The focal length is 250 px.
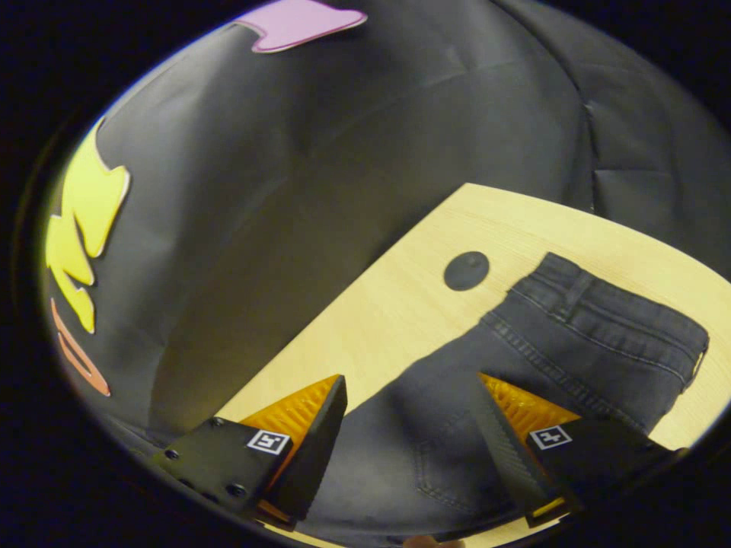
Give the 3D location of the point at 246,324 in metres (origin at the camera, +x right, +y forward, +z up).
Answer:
(-0.192, 0.349, -0.088)

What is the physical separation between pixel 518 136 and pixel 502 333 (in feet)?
1.367

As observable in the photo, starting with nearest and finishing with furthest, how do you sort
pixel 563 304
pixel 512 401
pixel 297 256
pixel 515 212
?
pixel 512 401 < pixel 563 304 < pixel 515 212 < pixel 297 256

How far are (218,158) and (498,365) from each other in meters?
0.367

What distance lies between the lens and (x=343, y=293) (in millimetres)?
397

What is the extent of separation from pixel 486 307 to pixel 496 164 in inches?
12.95

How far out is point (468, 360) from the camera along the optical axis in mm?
160

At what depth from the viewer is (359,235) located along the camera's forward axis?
0.366 metres

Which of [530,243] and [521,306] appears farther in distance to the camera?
[530,243]

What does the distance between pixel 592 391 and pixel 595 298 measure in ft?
0.250

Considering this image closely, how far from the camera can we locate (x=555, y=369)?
0.110m

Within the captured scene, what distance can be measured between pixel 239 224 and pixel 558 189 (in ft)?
1.856

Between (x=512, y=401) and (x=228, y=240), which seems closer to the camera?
(x=512, y=401)

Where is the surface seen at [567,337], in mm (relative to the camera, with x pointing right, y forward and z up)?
(134, 118, -49)

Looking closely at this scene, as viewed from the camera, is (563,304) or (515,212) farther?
(515,212)

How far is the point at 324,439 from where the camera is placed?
0.087 meters

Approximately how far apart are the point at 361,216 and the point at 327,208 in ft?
0.177

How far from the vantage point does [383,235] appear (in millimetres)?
384

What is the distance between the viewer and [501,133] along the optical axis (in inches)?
12.73

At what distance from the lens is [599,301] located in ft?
0.367

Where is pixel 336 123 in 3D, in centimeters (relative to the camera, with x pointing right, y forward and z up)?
(-4.7, 27.0, 22.7)

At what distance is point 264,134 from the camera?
0.776 feet

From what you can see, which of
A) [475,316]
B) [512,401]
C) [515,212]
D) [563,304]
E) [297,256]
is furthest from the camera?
[297,256]
